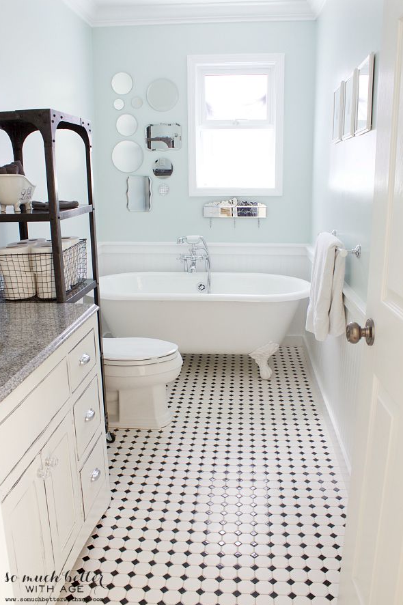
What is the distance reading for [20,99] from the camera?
2818 mm

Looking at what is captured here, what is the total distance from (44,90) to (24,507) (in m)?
2.55

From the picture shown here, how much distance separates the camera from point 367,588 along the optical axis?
142 centimetres

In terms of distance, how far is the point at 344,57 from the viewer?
2.87m

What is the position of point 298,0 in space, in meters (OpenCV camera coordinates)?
(0.71, -2.21, 3.87)

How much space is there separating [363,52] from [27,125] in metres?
1.58

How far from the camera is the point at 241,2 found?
3.87 m

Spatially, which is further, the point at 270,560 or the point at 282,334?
the point at 282,334

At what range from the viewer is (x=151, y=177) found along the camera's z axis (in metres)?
4.34

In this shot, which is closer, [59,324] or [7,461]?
[7,461]

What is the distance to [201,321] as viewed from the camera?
3623 mm

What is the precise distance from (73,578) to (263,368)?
6.83 ft

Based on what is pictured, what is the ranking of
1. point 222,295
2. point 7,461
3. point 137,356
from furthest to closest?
1. point 222,295
2. point 137,356
3. point 7,461

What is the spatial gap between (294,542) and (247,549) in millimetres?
195

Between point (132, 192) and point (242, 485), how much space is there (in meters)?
2.69

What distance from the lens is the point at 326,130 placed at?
11.5 ft

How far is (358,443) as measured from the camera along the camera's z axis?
157 cm

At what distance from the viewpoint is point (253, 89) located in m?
4.24

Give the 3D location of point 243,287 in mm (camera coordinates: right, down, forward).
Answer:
(339, -119, 4270)

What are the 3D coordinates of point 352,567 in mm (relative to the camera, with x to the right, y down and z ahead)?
(446, 783, 1562)

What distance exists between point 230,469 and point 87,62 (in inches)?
125

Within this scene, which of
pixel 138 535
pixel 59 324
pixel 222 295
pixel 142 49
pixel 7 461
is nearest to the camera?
pixel 7 461

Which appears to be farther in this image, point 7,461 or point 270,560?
point 270,560
